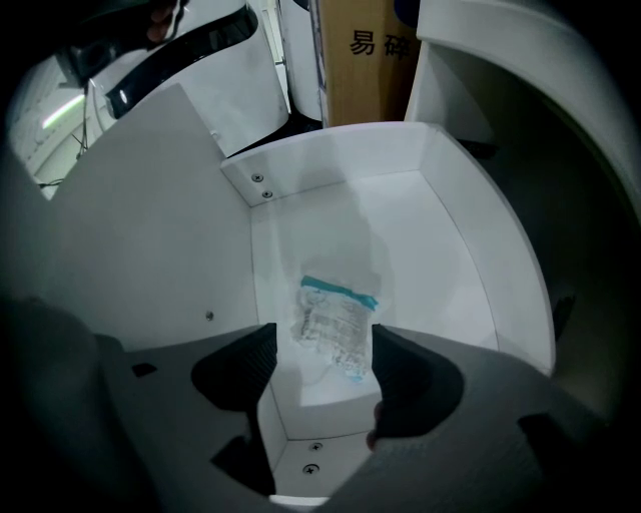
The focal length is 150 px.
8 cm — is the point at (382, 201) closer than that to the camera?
no
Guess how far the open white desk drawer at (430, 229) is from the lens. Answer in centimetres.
It's roughly 17.4 cm from the lens.
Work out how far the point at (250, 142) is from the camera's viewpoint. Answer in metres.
The camera is 0.433 m from the point at (250, 142).
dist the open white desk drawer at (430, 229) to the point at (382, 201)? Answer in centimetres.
About 7.5 cm, straight-line.
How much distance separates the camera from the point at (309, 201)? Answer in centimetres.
I'd say 20.6 cm.
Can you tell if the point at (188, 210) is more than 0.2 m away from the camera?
no
